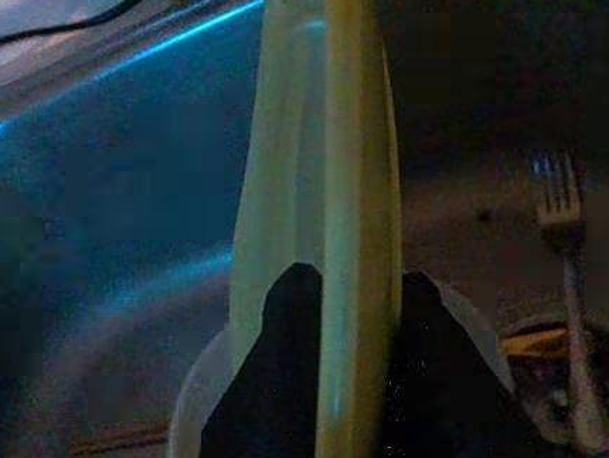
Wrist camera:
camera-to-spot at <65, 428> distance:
36.1 centimetres
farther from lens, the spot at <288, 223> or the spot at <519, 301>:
the spot at <519, 301>
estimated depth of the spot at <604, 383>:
28.9 centimetres
